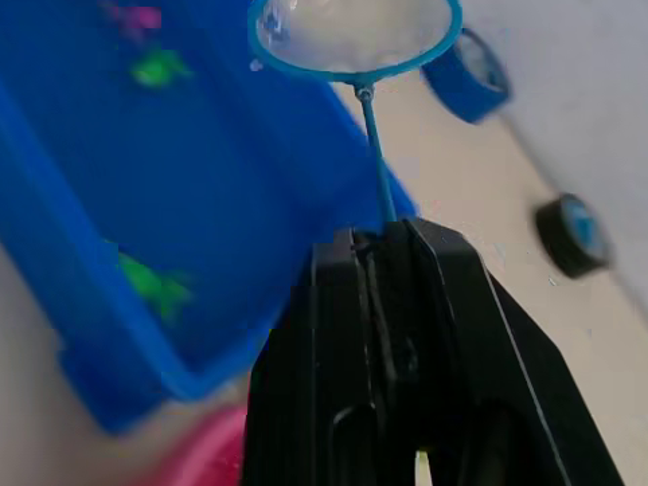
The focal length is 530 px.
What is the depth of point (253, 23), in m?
0.196
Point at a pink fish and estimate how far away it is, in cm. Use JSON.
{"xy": [137, 20], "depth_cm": 32.3}
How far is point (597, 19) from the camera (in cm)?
60.5
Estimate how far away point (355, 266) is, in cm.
7.2
